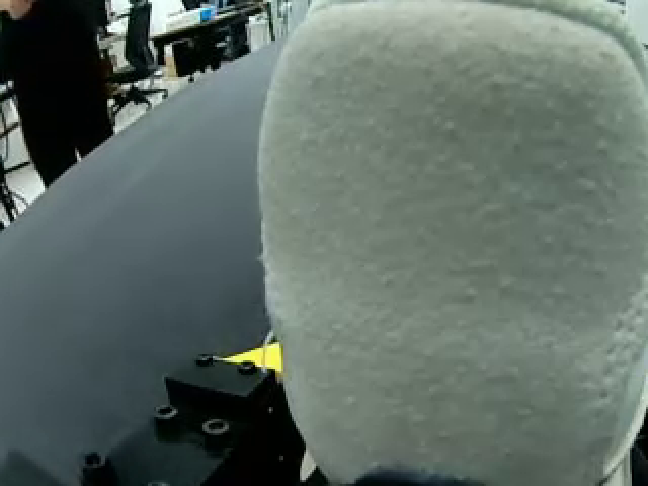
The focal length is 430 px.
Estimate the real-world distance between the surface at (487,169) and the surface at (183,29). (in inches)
The Euclidean distance from the surface at (487,169) to the surface at (183,29) measures 79.9 inches.
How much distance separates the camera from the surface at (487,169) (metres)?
The surface at (487,169) is at a depth of 0.048 metres.
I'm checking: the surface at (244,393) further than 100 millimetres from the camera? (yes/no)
No
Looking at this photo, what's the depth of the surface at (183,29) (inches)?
In camera coordinates, the surface at (183,29) has a depth of 67.5 inches.
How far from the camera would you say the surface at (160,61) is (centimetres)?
The surface at (160,61) has a depth from the camera of 452.1 centimetres.
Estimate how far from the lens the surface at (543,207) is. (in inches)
The z-distance from the camera to the surface at (543,207) is 1.8 inches.
